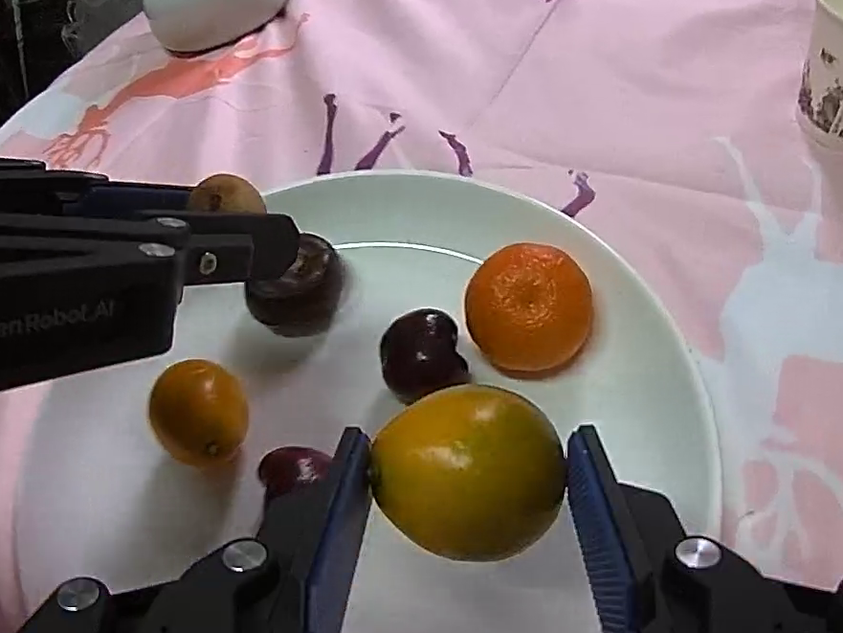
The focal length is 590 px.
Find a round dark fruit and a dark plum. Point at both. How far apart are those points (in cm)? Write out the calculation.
Round dark fruit: at (295, 292), depth ~ 22.8 cm
Dark plum: at (422, 353), depth ~ 20.2 cm
Offset across the image ~ 5.8 cm
Depth offset = 22.8 - 20.2 = 2.6 cm
Straight-line distance = sqrt(offset across the image**2 + depth offset**2) = sqrt(5.8**2 + 2.6**2) = 6.4 cm
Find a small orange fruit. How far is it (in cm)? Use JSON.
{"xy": [199, 412], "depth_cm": 18.2}
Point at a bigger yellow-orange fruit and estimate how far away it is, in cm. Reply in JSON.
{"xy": [469, 473], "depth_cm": 10.6}
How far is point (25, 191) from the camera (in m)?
0.125
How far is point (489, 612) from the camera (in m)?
0.166
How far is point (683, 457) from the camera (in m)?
0.170
